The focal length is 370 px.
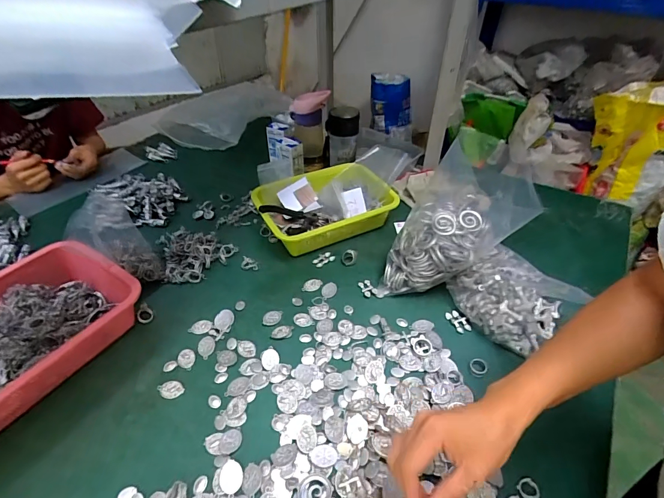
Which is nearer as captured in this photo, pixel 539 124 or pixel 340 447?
pixel 340 447

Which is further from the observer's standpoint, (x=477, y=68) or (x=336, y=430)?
(x=477, y=68)

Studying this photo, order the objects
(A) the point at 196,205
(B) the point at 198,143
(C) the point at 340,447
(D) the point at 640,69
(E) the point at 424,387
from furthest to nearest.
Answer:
(D) the point at 640,69 > (B) the point at 198,143 > (A) the point at 196,205 > (E) the point at 424,387 > (C) the point at 340,447

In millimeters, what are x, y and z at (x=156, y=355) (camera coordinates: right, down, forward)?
(-272, 165, 571)

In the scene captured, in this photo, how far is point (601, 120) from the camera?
141.2 cm

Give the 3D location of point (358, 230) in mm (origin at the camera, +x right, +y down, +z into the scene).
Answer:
(53, -37, 744)

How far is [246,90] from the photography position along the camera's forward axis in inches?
48.99

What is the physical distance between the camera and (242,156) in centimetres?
105.7

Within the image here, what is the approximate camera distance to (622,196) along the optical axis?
4.765 feet

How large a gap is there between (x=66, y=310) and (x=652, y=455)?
1.547m

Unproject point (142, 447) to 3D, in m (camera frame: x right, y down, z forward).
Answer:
(-0.239, 0.252, 0.465)

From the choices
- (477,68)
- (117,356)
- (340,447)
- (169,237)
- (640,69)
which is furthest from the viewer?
(477,68)

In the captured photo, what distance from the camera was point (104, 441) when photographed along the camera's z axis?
18.74 inches

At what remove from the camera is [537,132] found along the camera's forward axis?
1508 millimetres

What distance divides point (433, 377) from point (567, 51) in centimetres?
170.1

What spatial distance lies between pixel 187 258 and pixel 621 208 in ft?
3.072

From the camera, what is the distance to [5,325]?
0.525 metres

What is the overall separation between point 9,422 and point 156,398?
0.588 feet

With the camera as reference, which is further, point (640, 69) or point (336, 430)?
point (640, 69)

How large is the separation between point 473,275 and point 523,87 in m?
1.457

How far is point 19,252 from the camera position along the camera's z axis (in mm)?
704

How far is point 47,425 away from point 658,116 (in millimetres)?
1866

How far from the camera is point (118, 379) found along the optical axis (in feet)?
1.795
